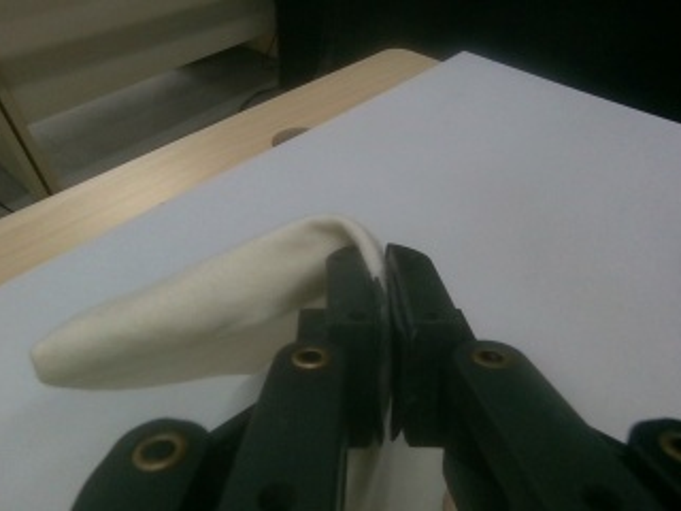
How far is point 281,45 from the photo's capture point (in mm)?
1497

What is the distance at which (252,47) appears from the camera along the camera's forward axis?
6.793 feet

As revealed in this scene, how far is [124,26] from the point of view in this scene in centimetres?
127.0

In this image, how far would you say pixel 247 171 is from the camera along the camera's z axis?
374 millimetres

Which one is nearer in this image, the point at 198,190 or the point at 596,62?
the point at 198,190

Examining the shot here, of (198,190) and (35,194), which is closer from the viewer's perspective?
(198,190)

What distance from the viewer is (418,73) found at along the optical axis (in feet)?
1.801

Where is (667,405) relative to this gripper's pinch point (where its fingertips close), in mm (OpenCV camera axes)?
(161, 70, 125)

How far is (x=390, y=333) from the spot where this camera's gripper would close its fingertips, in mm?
26

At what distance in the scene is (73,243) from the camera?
34.4cm

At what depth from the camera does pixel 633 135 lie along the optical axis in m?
0.420

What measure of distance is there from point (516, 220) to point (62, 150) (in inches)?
63.29

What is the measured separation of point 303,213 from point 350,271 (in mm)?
242

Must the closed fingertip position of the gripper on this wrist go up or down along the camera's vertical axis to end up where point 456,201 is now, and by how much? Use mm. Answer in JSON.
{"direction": "up", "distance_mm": 48}

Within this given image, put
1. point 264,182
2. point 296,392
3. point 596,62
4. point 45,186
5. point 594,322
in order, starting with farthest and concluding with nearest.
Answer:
point 45,186 → point 596,62 → point 264,182 → point 594,322 → point 296,392

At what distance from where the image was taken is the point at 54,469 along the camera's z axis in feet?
0.694

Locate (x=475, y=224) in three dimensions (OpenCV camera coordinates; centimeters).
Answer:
(9.7, -2.2, 33.4)

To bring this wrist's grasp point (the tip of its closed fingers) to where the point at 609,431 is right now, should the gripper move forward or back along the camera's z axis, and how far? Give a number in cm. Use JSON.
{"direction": "forward", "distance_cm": 11.5}

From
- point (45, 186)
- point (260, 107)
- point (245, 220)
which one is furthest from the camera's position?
point (45, 186)

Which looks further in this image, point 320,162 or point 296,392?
point 320,162

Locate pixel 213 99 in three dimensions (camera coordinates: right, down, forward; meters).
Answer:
(-0.492, -0.607, 1.779)

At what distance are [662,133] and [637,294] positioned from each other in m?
0.218

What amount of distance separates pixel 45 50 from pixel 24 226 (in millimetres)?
1075

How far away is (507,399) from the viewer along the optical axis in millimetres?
63

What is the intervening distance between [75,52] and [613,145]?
1324 mm

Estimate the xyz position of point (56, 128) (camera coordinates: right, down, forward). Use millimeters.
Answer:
(-997, -444, 1588)

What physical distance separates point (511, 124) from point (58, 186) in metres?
1.382
